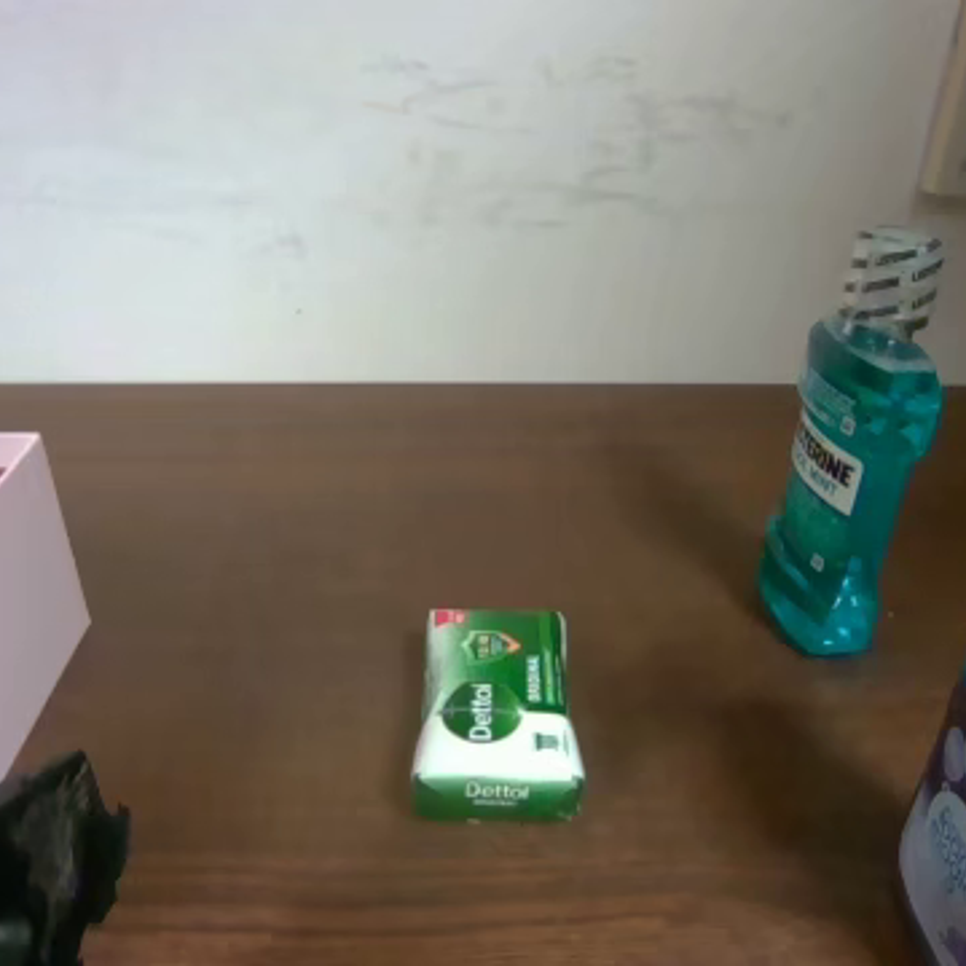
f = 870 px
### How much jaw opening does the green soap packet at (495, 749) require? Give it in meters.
0.049 m

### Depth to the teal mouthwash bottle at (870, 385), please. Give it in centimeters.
32.8 cm

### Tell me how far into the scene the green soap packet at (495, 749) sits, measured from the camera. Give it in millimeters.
289 mm

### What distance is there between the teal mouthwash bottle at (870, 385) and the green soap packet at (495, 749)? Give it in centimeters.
19.2 cm

